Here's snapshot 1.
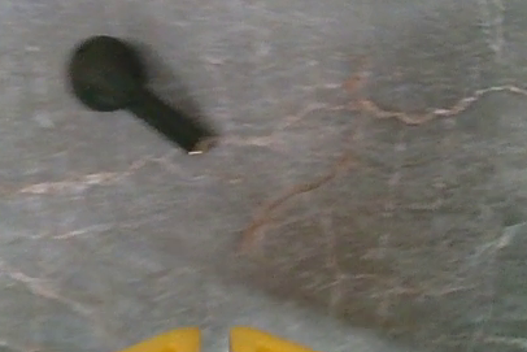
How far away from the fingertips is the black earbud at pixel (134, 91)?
About 0.052m straight-line.
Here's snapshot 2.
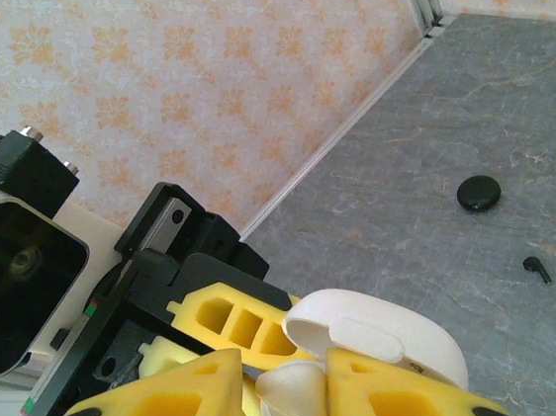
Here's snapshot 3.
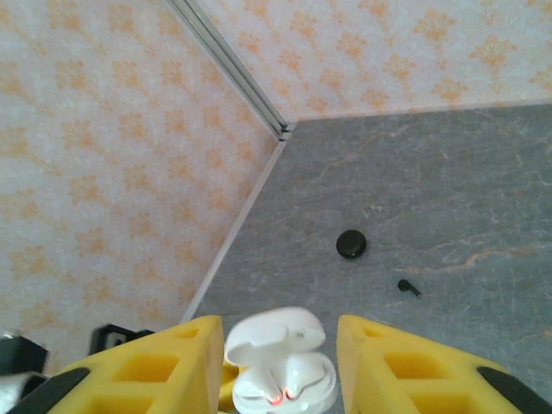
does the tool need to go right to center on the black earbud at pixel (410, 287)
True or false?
True
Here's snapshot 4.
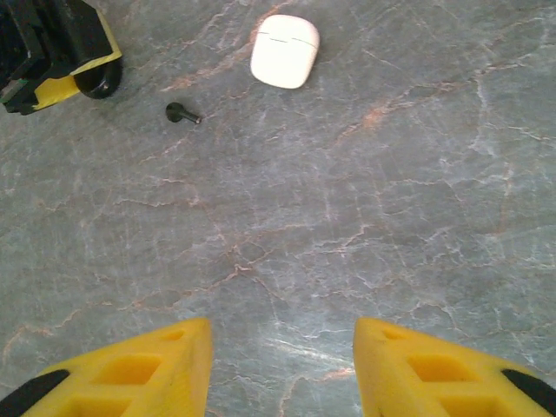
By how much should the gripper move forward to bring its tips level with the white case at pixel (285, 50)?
0.178m along the approach axis.
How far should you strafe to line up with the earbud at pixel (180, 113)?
Maybe 0.084m left.
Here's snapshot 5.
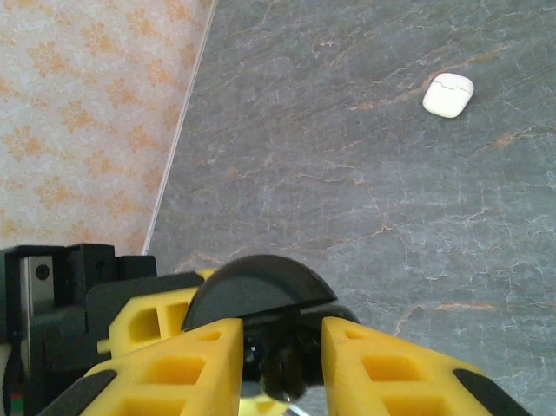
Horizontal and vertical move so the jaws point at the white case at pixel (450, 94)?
Roughly 0.182m right and 0.020m up.
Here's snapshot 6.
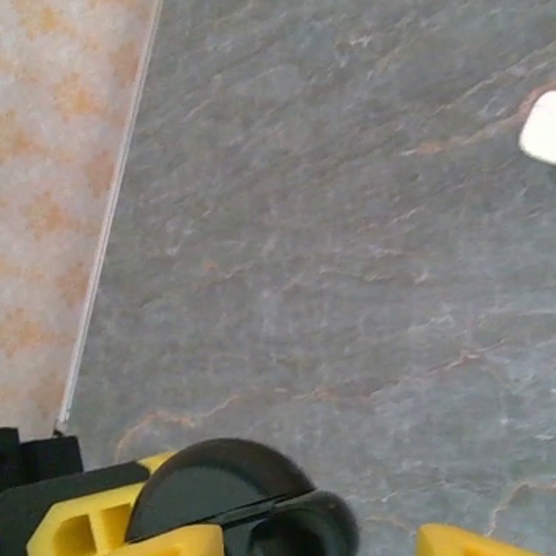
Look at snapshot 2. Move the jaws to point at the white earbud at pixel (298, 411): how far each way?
The offset is 0.003m right and 0.003m down.
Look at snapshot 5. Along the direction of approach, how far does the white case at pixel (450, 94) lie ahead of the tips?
About 0.313m along the axis.
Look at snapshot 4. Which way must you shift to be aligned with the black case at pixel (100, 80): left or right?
Left for the black case at pixel (100, 80).
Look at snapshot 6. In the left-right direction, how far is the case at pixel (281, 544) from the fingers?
0.008m left, approximately.
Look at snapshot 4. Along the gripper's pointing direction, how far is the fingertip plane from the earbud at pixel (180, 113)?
Roughly 0.216m ahead of the tips.
